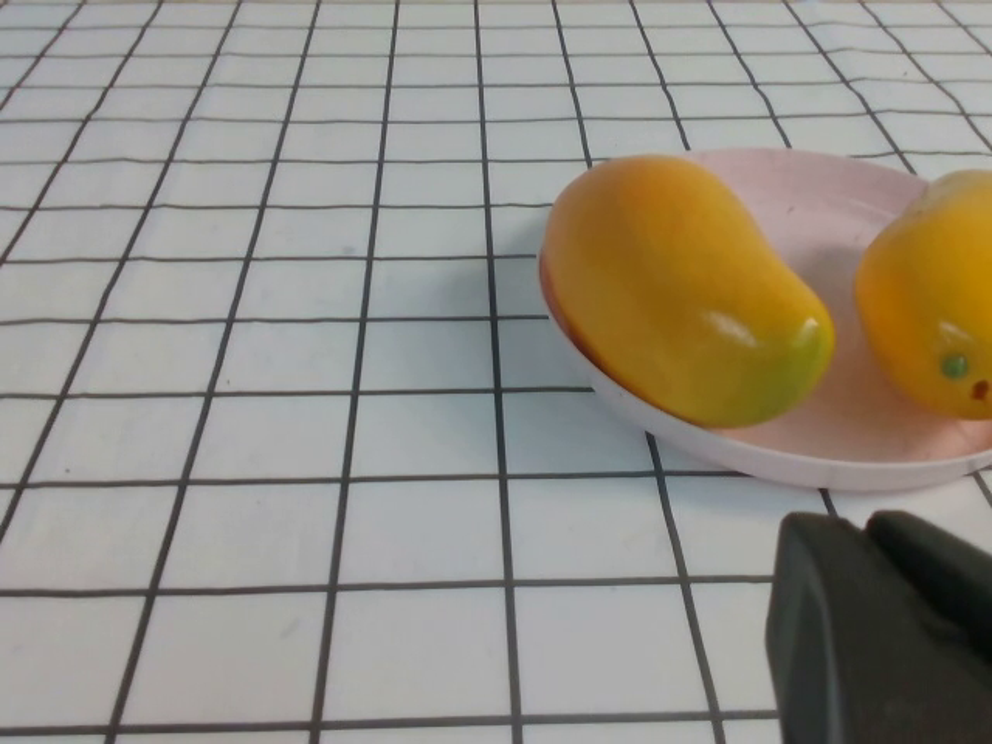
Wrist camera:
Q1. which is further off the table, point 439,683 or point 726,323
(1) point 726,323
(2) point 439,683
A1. 1

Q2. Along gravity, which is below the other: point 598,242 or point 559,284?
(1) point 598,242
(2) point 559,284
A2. 2

